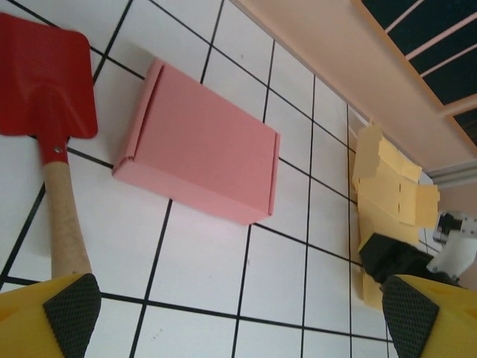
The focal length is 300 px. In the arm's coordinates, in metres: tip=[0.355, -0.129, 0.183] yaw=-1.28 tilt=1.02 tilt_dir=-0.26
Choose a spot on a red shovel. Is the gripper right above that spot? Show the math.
Red shovel: pixel (45, 83)
Spot straight below the gripper: (89, 288)
Error right in the picture ≈ -0.060 m
Error up in the picture ≈ 0.145 m
Picture right, in the arm's axes = (cos(yaw), sin(yaw)) = (cos(-1.28), sin(-1.28)) = (0.287, -0.958)
Picture up, in the arm's axes = (-sin(yaw), cos(yaw)) = (0.958, 0.287)
Move = error right × picture right + error up × picture up = -0.060 × (0.287, -0.958) + 0.145 × (0.958, 0.287) = (0.122, 0.099) m
Target = tip + move = (0.355, -0.129) + (0.122, 0.099) = (0.477, -0.030) m
Length of the move = √(0.122² + 0.099²) = 0.157 m
Lined up (within 0.02 m)? 0.157 ≥ 0.02, so no
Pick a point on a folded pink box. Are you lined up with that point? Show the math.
Folded pink box: pixel (197, 153)
Spot straight below the gripper: (89, 288)
Error right in the picture ≈ 0.060 m
Error up in the picture ≈ 0.113 m
Picture right, in the arm's axes = (cos(yaw), sin(yaw)) = (cos(-1.28), sin(-1.28)) = (0.287, -0.958)
Picture up, in the arm's axes = (-sin(yaw), cos(yaw)) = (0.958, 0.287)
Move = error right × picture right + error up × picture up = 0.060 × (0.287, -0.958) + 0.113 × (0.958, 0.287) = (0.125, -0.025) m
Target = tip + move = (0.355, -0.129) + (0.125, -0.025) = (0.480, -0.154) m
Length of the move = √(0.125² + (-0.025)²) = 0.127 m
Lined up (within 0.02 m)? 0.127 ≥ 0.02, so no
